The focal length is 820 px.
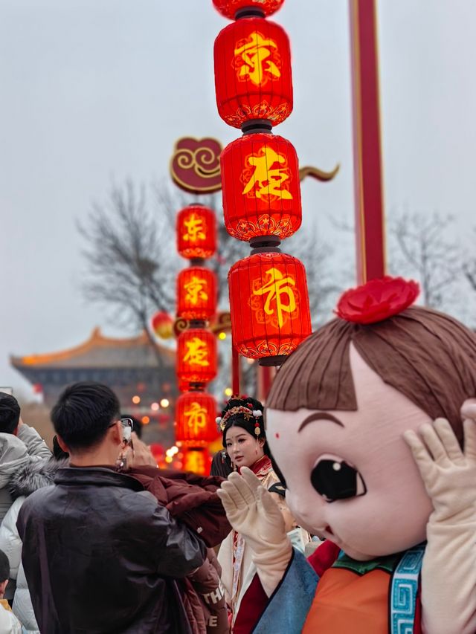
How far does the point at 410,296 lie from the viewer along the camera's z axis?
1.91m

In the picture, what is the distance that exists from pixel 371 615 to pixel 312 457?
0.37m

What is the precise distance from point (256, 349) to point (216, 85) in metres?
1.98

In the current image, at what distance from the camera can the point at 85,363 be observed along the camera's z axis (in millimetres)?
30953

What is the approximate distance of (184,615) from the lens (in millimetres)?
2654

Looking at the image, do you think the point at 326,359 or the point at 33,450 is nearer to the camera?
the point at 326,359

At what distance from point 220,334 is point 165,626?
9.57 m

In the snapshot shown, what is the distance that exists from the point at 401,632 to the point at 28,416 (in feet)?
70.6

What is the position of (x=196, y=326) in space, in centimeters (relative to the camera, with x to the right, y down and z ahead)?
(-55, 13, 1096)

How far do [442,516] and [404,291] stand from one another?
0.51 meters

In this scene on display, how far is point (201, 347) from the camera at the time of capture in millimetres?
10734

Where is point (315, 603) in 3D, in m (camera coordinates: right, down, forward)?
(0.19, 0.70, 1.99)

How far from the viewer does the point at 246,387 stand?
21.1 meters

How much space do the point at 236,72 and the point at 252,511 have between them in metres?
4.41

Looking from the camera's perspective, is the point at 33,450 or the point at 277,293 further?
the point at 277,293

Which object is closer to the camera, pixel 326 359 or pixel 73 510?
pixel 326 359

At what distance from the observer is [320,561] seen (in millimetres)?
2213

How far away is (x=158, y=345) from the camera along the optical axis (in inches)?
950

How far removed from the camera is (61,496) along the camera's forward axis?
2555mm

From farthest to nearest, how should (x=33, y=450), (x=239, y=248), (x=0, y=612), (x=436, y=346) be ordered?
(x=239, y=248) → (x=33, y=450) → (x=0, y=612) → (x=436, y=346)

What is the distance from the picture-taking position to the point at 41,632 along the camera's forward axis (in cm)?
268

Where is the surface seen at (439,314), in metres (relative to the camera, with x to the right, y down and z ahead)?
(0.49, -0.01, 2.00)

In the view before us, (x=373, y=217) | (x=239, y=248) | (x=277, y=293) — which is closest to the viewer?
(x=277, y=293)
